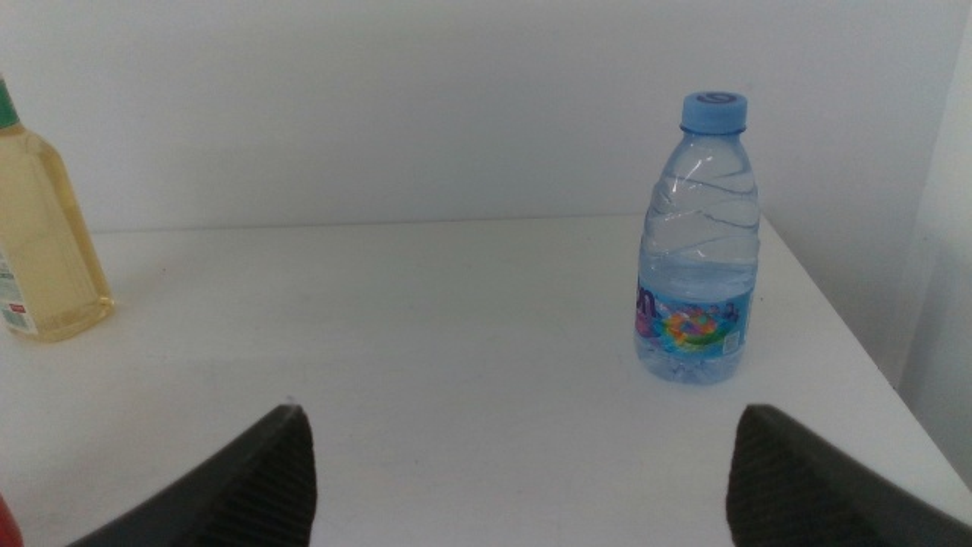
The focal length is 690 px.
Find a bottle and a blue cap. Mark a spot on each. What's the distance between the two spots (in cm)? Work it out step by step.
Bottle: pixel (700, 237), depth ≈ 36.2 cm
Blue cap: pixel (714, 108), depth ≈ 33.2 cm
Gap in the image plane ≈ 6.1 cm
Depth gap = 36.2 - 33.2 = 3.0 cm
Total distance = √(gap in the image plane² + depth gap²) = √(6.1² + 3.0²) = 6.8 cm
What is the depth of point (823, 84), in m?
0.577
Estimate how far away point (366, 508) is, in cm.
34.0
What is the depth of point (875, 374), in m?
0.419
